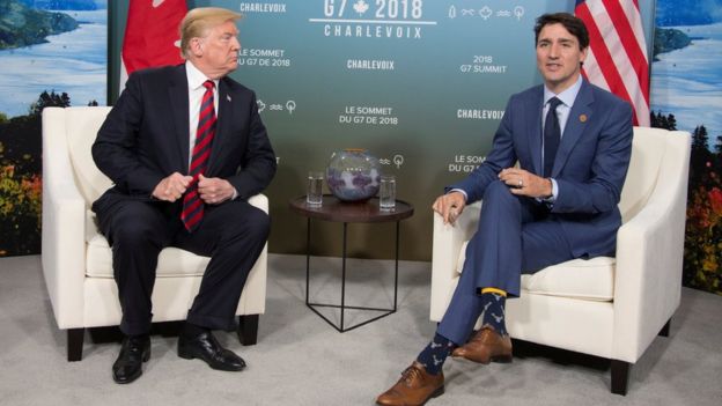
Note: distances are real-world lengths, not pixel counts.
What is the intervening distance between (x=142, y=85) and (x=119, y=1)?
1.75 m

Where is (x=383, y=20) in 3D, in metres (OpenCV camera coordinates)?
(0.12, -1.00, 4.91)

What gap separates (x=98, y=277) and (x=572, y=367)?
1.81m

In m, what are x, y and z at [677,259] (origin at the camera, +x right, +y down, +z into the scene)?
(1.29, 0.23, 3.66)

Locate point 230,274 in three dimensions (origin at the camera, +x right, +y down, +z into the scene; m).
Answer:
(-0.49, 0.27, 3.36)

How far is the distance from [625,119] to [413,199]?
1.83 m

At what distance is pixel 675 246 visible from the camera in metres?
3.57

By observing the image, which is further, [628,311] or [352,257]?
[352,257]

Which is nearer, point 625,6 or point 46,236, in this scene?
point 46,236

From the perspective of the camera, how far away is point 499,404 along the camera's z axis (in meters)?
3.04

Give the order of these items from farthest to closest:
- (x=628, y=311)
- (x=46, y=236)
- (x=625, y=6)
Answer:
(x=625, y=6), (x=46, y=236), (x=628, y=311)

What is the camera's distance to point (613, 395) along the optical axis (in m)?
3.17

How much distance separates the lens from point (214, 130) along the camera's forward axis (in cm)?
356

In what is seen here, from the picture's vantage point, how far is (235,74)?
5.04m

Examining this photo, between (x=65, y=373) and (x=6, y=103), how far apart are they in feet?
7.28

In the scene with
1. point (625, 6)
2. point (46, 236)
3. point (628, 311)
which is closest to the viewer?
point (628, 311)

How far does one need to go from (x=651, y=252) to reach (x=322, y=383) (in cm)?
125

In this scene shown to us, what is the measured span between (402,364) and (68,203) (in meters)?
1.36

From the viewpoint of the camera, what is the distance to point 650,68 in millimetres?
4684

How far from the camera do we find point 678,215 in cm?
358

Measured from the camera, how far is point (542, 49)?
11.4ft

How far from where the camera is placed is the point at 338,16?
4.94 m

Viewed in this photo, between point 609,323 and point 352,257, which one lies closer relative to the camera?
point 609,323
